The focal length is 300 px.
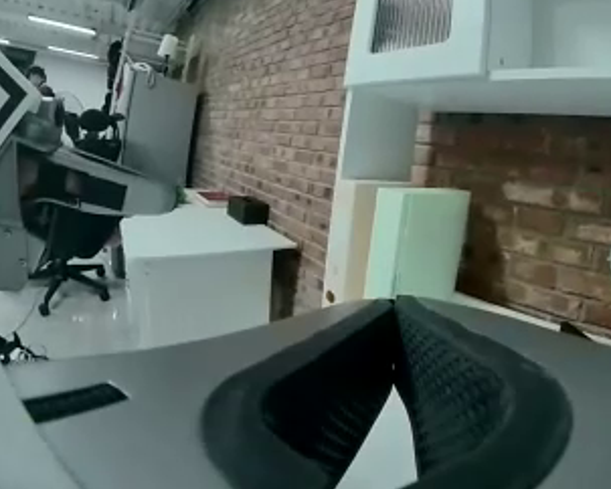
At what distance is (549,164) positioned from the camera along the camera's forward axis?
1.633 ft

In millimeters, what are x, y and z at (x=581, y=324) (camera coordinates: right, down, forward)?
(553, 217, 502)

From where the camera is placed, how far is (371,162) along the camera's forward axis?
2.086ft

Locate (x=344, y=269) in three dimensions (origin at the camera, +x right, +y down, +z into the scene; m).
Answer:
(0.072, 0.049, 0.595)

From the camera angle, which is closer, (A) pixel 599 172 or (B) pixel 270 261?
(A) pixel 599 172

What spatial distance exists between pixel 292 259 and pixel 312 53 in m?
0.873

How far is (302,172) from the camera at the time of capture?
1236mm

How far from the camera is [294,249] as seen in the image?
4.382 feet

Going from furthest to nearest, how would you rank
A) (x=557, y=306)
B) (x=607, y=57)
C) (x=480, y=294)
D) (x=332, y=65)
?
(x=332, y=65) → (x=480, y=294) → (x=557, y=306) → (x=607, y=57)

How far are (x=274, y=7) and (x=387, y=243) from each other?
5.192 ft

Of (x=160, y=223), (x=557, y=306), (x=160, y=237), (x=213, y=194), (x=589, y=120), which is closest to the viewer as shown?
(x=589, y=120)

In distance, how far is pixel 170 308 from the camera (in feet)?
3.545

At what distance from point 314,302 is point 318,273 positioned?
123mm

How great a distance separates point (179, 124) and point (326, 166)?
163.2 centimetres

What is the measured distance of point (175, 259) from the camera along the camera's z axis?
3.393ft

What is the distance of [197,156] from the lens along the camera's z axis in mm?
2384

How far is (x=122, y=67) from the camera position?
219.7 cm

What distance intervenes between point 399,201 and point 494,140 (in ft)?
1.156

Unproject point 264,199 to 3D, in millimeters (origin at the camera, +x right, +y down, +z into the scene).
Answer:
(-201, -211, 1511)

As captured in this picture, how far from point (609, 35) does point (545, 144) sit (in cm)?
27.0

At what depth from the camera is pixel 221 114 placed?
1.949 meters

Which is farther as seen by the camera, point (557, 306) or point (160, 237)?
point (160, 237)
